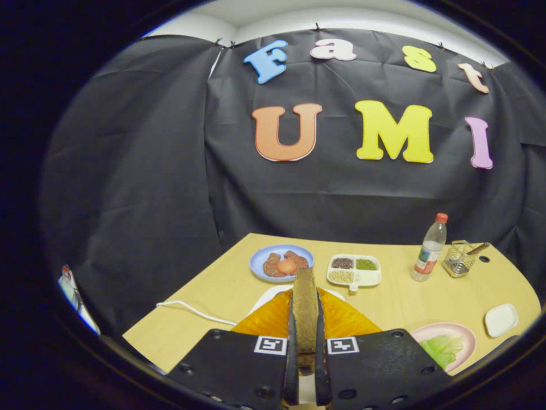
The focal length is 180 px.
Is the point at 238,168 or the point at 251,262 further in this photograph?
the point at 238,168

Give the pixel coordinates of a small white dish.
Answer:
[501,319]

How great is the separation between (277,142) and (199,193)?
44.9 centimetres

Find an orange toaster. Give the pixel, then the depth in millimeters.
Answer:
[341,320], 82 millimeters

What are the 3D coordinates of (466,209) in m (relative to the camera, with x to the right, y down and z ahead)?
(0.907, 0.017, 0.500)

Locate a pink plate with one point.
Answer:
[470,336]

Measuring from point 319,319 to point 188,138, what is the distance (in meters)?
0.881

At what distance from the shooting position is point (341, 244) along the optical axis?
65.7 centimetres

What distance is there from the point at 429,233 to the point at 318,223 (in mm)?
495

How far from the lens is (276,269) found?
0.509 metres

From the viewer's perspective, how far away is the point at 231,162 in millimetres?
819

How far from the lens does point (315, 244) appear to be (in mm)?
687

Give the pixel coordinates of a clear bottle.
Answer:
(430,250)

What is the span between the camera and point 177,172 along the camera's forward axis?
0.717 meters

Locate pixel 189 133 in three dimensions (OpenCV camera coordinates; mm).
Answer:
(-408, -372, 728)

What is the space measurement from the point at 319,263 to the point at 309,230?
281 mm

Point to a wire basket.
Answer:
(459, 259)

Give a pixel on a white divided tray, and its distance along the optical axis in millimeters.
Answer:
(353, 270), 465 millimeters

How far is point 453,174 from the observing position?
19.75 inches

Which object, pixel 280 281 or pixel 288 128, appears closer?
pixel 280 281

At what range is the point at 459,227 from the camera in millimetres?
534

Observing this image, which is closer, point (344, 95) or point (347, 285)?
point (347, 285)

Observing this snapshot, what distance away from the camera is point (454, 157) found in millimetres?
481
